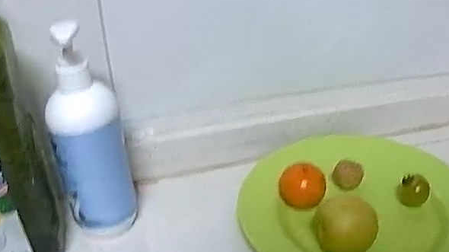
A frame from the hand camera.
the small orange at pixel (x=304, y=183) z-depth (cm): 41
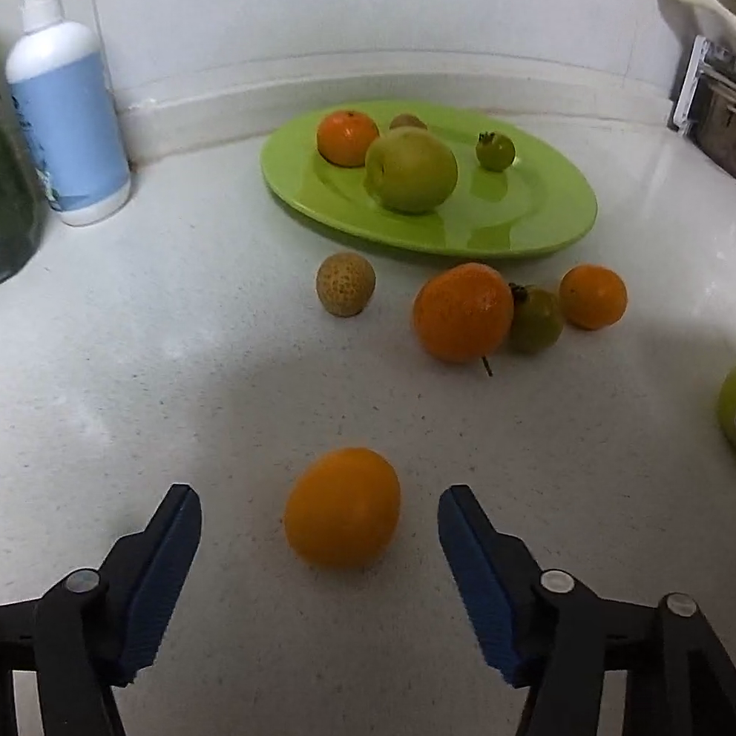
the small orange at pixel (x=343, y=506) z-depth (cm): 12
